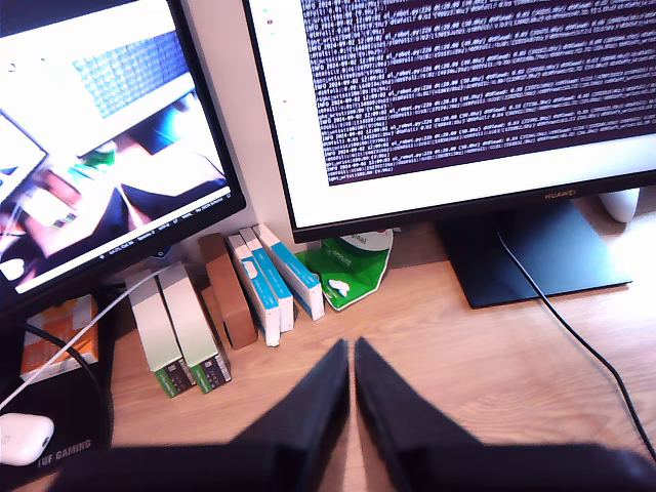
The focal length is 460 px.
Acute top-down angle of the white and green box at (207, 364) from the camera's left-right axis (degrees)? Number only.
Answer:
62
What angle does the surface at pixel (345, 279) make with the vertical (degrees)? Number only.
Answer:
77
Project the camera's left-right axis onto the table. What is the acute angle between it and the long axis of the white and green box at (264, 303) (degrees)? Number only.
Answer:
67
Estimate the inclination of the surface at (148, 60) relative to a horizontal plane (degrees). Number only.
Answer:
84
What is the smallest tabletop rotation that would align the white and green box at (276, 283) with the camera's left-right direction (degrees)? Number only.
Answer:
68
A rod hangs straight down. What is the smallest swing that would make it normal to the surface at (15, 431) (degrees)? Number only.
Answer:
11
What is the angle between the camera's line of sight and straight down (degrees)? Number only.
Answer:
50
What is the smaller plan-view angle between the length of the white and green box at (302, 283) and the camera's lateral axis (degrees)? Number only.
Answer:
57
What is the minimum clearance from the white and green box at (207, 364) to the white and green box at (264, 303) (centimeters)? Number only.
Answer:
4.9
